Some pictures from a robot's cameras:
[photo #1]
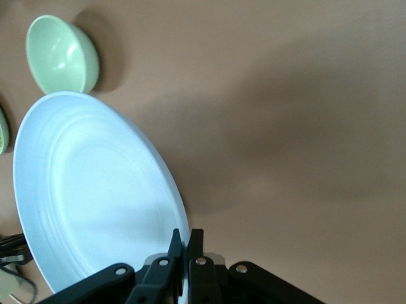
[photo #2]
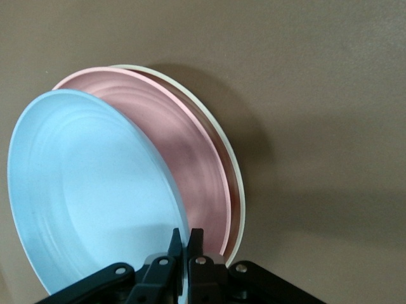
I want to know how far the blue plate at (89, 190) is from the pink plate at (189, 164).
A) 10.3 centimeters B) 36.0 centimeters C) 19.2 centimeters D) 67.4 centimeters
A)
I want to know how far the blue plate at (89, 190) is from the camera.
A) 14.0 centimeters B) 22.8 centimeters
B)
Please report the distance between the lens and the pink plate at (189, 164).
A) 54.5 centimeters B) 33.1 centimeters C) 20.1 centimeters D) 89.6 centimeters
C)
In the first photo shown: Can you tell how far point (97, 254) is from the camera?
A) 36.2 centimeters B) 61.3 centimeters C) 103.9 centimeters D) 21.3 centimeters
D)
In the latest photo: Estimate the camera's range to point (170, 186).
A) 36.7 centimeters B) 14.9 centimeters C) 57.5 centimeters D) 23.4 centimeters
B)
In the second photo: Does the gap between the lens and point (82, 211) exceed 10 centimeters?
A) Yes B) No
A)
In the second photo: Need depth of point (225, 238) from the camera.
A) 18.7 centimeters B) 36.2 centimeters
A)
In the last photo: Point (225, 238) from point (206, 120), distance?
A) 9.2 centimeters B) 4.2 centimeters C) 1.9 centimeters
A)
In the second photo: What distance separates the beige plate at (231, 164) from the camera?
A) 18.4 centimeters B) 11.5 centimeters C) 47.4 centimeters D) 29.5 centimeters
A)
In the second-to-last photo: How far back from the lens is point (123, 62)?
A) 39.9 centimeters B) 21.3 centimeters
A)
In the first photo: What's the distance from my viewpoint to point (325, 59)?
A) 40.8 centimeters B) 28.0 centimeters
B)
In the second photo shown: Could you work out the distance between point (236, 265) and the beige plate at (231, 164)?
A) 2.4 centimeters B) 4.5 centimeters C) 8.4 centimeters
C)
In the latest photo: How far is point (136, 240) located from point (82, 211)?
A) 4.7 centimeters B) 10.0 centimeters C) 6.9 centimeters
C)
